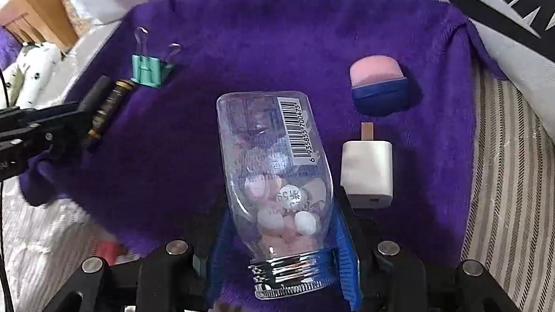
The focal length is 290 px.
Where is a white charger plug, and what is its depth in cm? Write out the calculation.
Position in the image: (365, 160)
Opposite edges: (341, 166), (392, 165)
Apparent size = √((392 − 341)² + (166 − 165)²) = 51 px
Real size ≈ 2.5 cm
Depth = focal length × real size ÷ apparent size = 290 × 2.5 ÷ 51 = 14.2 cm
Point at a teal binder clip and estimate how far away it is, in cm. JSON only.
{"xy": [150, 71], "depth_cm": 23.5}
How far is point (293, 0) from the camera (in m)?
0.213
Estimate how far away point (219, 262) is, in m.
0.078
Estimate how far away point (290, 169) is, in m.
0.102
